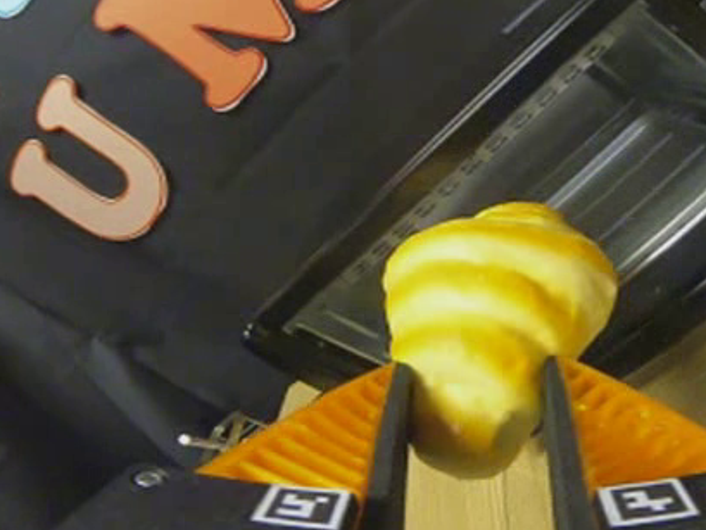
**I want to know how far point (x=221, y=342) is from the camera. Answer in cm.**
104.7 cm

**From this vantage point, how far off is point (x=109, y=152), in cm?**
86.2 cm

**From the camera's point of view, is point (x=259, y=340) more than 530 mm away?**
No

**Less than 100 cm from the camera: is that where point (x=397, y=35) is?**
Yes

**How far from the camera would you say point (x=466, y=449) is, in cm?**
13.5 cm

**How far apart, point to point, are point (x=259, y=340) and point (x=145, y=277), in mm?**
758 mm

